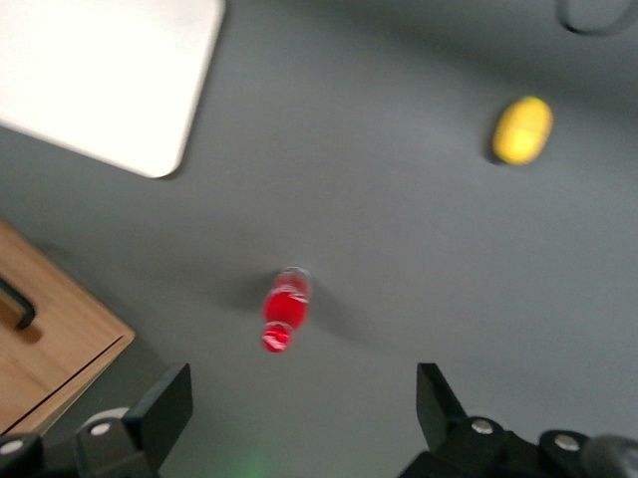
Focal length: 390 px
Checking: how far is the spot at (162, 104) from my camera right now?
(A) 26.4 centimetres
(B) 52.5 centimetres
(B)
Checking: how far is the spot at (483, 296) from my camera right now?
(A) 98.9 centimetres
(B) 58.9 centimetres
(B)
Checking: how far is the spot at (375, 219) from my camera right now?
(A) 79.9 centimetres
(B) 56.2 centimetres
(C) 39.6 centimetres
(B)
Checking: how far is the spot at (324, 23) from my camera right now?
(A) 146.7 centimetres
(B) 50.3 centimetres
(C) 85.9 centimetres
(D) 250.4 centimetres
(B)
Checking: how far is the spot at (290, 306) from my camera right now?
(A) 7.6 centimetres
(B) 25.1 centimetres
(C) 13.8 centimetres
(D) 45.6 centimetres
(D)
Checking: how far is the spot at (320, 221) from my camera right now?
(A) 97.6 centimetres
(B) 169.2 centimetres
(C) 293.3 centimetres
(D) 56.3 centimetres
(D)
